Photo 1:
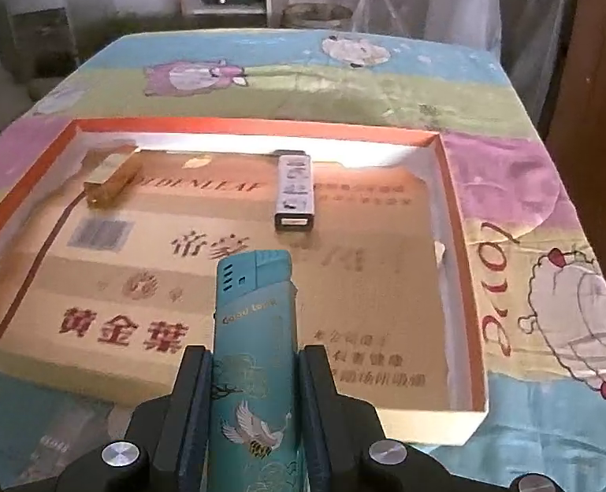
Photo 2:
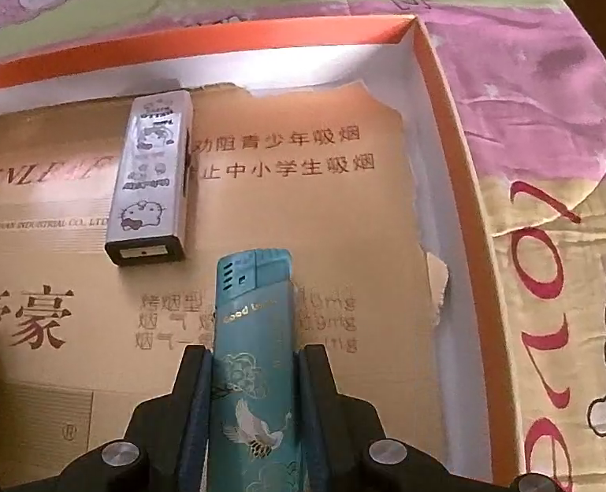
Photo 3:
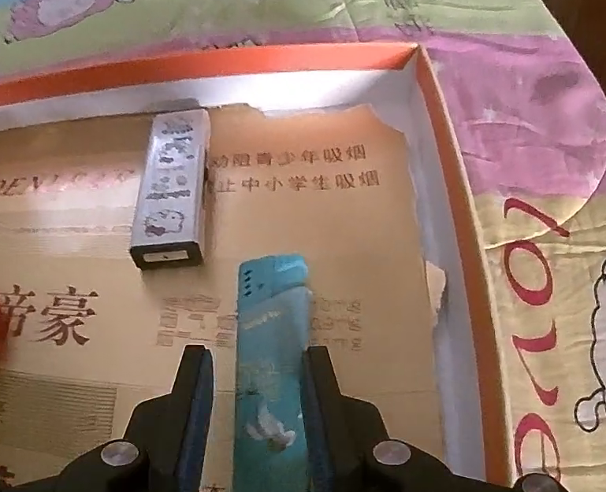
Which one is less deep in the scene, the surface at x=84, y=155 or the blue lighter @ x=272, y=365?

the blue lighter @ x=272, y=365

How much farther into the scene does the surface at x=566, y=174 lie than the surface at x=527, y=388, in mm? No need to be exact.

50 mm

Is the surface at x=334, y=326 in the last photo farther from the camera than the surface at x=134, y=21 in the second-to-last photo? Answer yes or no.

no

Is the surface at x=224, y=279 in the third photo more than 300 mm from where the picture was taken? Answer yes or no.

no

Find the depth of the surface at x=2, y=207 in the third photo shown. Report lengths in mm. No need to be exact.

192 mm

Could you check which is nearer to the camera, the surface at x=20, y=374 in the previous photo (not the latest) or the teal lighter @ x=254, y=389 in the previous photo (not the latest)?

the teal lighter @ x=254, y=389 in the previous photo (not the latest)

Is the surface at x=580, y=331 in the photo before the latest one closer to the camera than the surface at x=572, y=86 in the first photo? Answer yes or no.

yes

